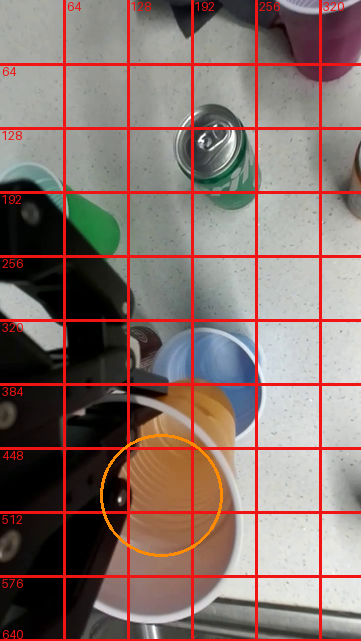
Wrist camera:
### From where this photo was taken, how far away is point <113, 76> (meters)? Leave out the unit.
0.420

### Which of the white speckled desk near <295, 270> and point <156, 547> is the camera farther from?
white speckled desk near <295, 270>

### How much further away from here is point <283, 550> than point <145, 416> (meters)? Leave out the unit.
0.252

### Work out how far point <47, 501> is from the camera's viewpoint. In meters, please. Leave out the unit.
0.080

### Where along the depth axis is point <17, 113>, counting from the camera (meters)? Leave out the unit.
0.468

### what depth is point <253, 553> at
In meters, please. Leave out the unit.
0.407

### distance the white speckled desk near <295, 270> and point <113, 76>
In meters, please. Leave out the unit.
0.304

